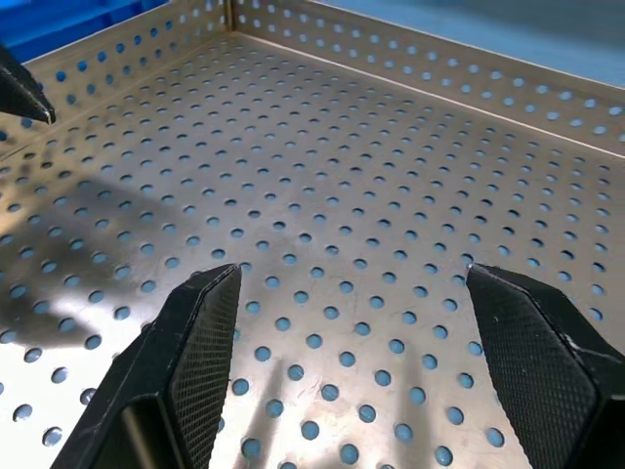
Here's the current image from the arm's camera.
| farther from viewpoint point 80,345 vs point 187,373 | Point 80,345 |
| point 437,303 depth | 18cm |
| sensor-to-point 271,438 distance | 14cm |
